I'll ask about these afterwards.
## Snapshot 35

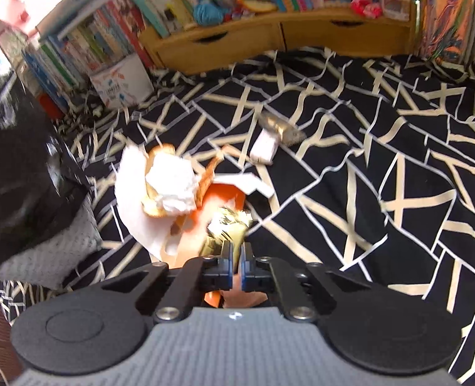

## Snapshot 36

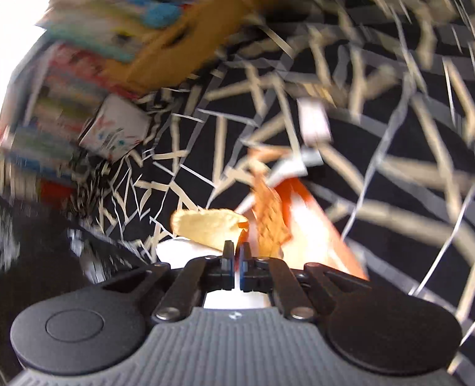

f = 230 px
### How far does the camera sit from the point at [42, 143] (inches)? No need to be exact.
approximately 15 inches

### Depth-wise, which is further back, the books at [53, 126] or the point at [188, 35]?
the books at [53, 126]

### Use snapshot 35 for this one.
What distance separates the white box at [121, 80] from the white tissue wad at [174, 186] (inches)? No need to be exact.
approximately 13 inches

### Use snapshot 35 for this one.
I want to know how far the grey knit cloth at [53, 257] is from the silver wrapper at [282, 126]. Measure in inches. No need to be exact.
approximately 12 inches

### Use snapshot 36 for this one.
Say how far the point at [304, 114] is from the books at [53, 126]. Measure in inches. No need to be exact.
approximately 20 inches

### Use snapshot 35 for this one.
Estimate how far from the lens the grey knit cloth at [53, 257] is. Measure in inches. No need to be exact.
approximately 8 inches

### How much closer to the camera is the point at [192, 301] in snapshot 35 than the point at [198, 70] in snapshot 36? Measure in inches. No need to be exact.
11 inches

